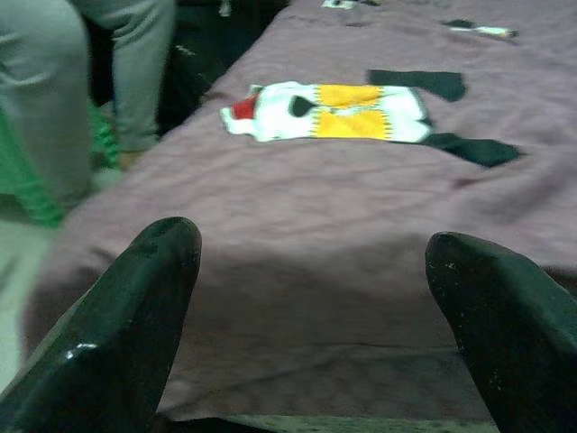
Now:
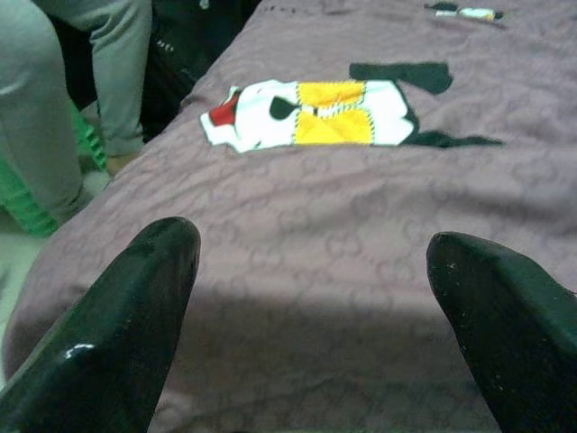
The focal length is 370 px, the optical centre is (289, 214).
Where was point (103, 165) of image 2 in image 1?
[114, 162]
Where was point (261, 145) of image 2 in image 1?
[281, 137]
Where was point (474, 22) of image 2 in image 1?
[489, 38]
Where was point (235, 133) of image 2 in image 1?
[255, 125]
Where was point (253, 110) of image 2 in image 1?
[273, 106]
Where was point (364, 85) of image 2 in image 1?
[381, 90]
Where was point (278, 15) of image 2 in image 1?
[297, 24]
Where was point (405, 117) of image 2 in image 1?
[420, 120]
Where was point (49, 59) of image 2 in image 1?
[77, 53]
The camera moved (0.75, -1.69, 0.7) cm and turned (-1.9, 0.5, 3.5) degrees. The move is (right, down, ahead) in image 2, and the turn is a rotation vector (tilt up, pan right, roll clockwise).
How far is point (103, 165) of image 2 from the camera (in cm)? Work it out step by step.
Match in image 1: (114, 162)
Lens distortion: small
Corrected for the turn = (114, 162) rotated by (1.9, -0.5, -3.5) degrees = (106, 160)
Parallax in y = 160 - 165 = -5 px, too small to triangulate
Depth by eye ≈ 107.1 cm
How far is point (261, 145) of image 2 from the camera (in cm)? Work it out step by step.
Match in image 1: (281, 137)
Lens distortion: small
Corrected for the turn = (281, 137) rotated by (1.9, -0.5, -3.5) degrees = (273, 125)
Parallax in y = 125 - 145 = -20 px
Pixels from centre = 125 - 214 = -89 px
Depth = (focal length · move down - pixels from centre · move ahead) / parallax = (370 · (-1.69) - (-89) · 0.7) / (-20) = (-625.3 - (-62.3)) / (-20) = -563 / (-20) = 28.1 cm
